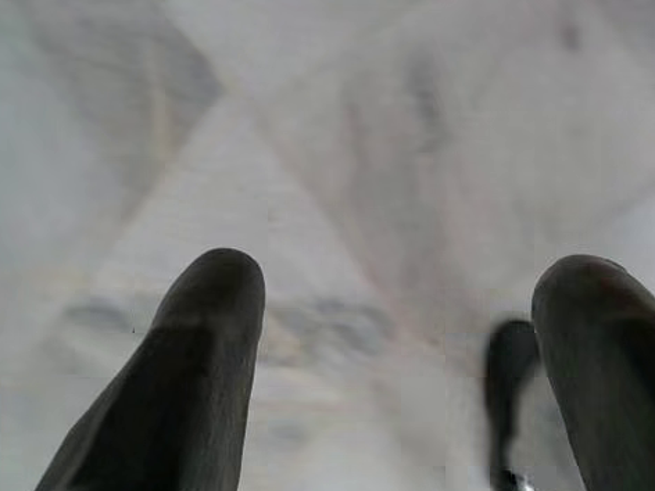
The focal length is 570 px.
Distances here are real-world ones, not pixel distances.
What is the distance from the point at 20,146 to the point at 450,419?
28.68 inches

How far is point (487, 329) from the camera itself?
0.608 meters

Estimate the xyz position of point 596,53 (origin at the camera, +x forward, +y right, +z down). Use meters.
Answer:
(0.607, 0.295, -0.211)

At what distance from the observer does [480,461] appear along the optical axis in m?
0.602

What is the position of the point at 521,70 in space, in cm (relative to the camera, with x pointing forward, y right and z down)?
(61.8, 21.4, -19.5)

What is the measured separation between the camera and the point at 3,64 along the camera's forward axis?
888mm

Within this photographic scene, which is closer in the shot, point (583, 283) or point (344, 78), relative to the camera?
point (583, 283)

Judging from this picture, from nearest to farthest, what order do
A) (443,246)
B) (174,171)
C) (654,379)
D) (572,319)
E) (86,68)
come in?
(654,379)
(572,319)
(443,246)
(174,171)
(86,68)

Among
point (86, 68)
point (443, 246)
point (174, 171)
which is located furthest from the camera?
point (86, 68)

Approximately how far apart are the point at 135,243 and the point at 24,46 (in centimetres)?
39.6

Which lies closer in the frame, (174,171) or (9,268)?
(174,171)

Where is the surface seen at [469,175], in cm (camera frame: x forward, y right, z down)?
(62.1, 15.8, -7.8)

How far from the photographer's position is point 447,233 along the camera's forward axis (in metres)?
0.621

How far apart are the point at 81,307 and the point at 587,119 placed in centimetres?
67.5

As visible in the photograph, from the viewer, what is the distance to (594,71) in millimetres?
606

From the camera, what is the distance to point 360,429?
623mm

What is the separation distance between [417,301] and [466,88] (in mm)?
245

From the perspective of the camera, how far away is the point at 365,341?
0.627 metres

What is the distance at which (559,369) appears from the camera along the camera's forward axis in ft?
0.296

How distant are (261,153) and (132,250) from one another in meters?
0.216

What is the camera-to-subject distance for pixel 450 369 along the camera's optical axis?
61.2 cm

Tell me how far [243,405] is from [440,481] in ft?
1.909

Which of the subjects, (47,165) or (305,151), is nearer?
(305,151)
